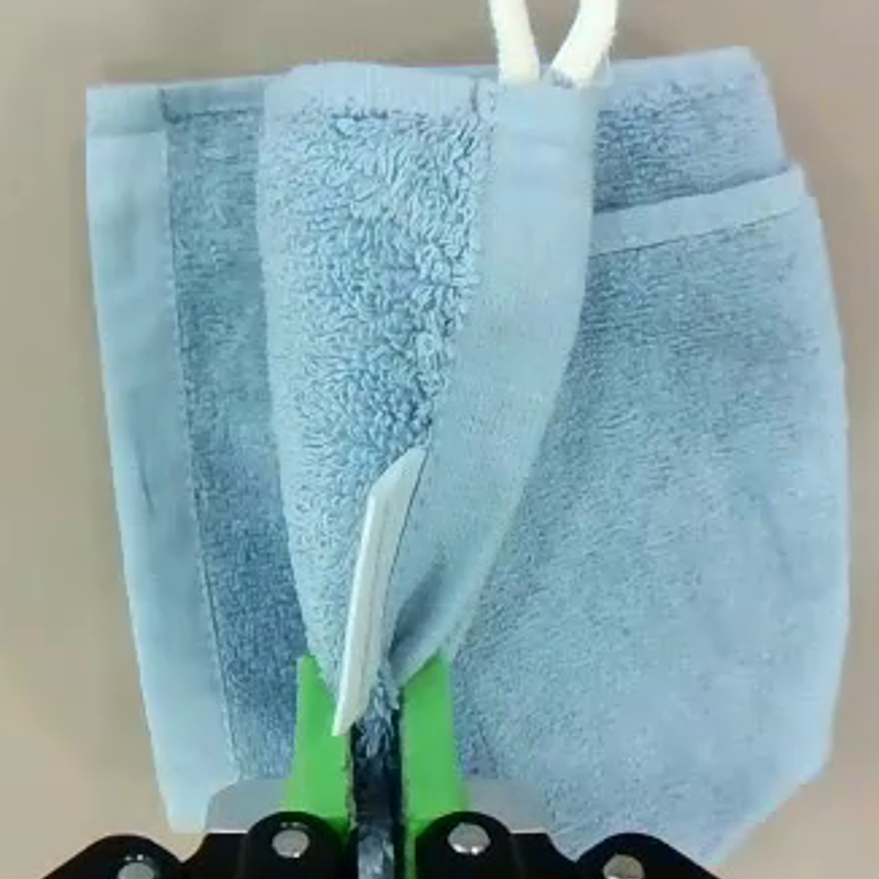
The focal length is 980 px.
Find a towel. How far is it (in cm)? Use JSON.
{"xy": [551, 287], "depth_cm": 12.8}
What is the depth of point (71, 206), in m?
0.215
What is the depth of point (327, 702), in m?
0.132
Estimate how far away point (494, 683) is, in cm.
19.3
